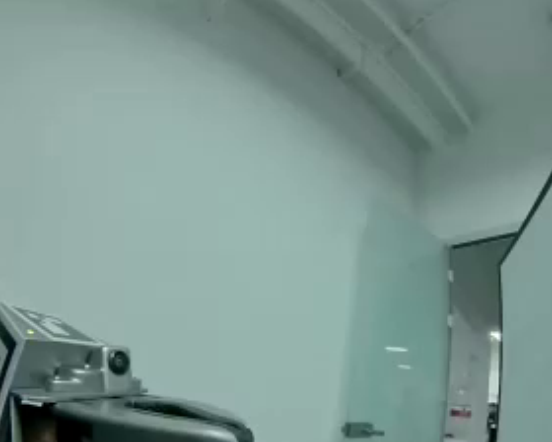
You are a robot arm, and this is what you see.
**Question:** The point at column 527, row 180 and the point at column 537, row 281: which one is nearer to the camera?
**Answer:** The point at column 537, row 281.

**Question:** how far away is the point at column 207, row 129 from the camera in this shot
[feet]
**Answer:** 4.8 ft.

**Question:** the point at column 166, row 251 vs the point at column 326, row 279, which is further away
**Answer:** The point at column 326, row 279.

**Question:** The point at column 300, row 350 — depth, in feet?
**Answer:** 4.2 ft.

